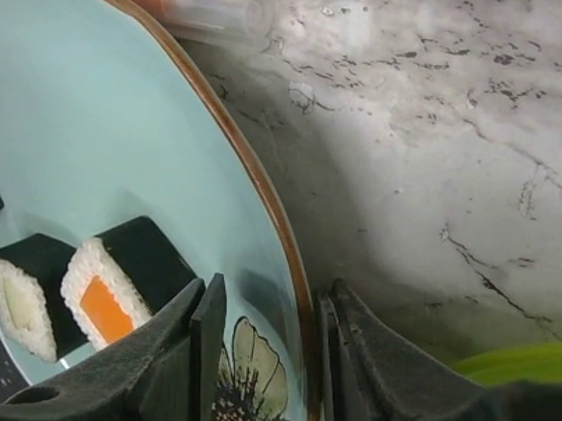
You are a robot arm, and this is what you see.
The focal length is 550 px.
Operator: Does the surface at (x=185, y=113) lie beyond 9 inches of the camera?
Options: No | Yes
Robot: No
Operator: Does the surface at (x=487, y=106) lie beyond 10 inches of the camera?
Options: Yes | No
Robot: No
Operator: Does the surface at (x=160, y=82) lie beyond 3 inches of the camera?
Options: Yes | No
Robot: Yes
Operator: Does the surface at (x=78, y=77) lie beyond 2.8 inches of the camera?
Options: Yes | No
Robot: Yes
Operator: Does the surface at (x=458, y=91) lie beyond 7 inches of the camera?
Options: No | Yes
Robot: No
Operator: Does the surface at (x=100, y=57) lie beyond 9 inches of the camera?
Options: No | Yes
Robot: No
